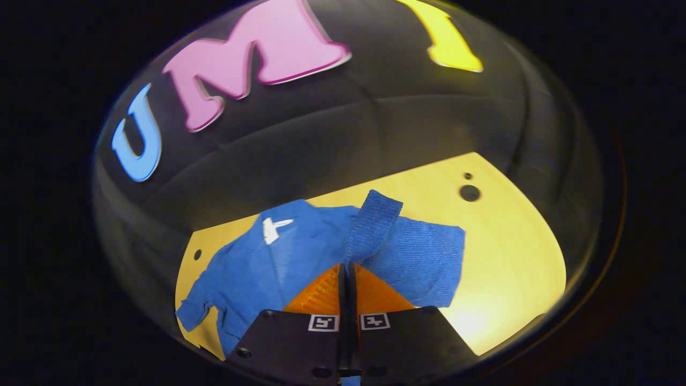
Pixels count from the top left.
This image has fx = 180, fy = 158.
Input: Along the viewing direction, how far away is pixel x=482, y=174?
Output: 12.5 in.
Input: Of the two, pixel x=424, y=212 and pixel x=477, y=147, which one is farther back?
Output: Pixel x=477, y=147.
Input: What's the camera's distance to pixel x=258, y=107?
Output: 10.6 in.
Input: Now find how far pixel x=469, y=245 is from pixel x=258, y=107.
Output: 19.1 in.
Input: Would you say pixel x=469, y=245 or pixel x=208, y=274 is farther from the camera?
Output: Pixel x=208, y=274.
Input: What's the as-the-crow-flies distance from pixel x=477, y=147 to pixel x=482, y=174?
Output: 5.7 in.
